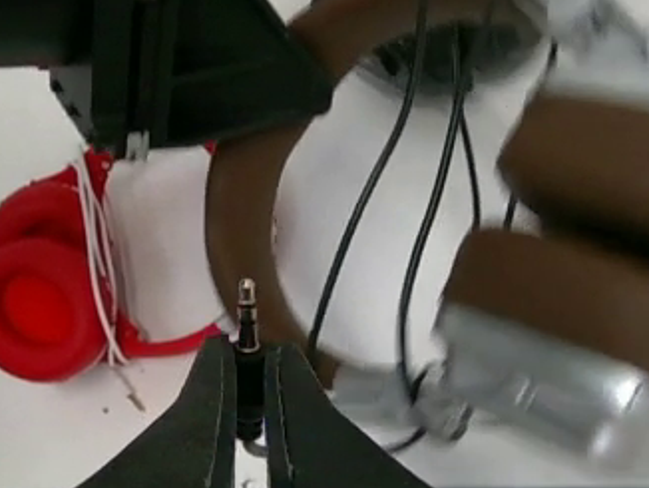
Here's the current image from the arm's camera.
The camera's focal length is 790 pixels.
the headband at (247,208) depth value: 28.1 centimeters
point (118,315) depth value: 46.1 centimeters
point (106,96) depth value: 21.2 centimeters
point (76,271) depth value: 44.1 centimeters
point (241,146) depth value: 27.7 centimeters
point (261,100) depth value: 26.9 centimeters
